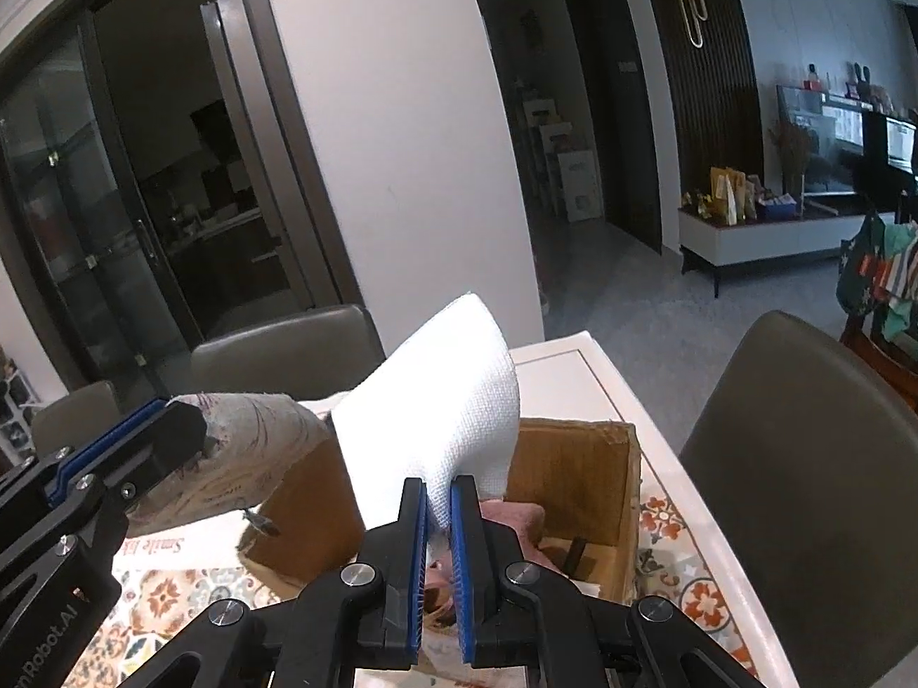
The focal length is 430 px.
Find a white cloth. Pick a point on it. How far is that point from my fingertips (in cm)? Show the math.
Where the fingertips would meet: at (440, 495), depth ≈ 12.9 cm
White cloth: at (435, 416), depth ≈ 12.7 cm
Ahead = object depth - fingertip depth = 12.7 - 12.9 = -0.2 cm
Right of the fingertips ≈ -0.1 cm
Down from the fingertips ≈ -2.5 cm
Straight-line distance = √(ahead² + right² + down²) = √((-0.2)² + (-0.1)² + (-2.5)²) = 2.5 cm
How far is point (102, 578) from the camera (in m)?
0.068
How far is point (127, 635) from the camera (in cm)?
33.0
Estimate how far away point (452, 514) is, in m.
0.100
